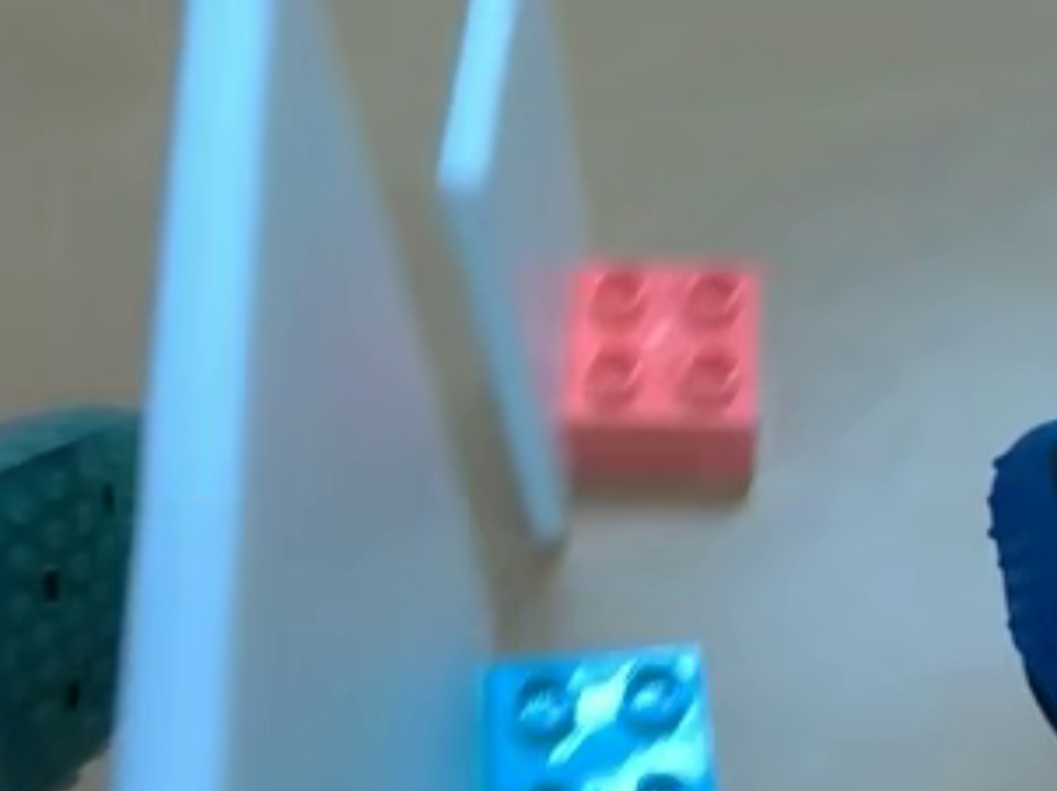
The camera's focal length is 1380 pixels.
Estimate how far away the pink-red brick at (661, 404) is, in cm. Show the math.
True size ≈ 4.0 cm
Endpoints: (657, 489), (668, 265)
Apparent size = √((668 - 657)² + (489 - 265)²) = 224 px
Distance from the camera = focal length · true size / apparent size = 1380 · 4.0 / 224 = 24.6 cm
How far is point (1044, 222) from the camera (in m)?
0.280
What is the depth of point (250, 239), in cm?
8.4
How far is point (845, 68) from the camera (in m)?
0.302
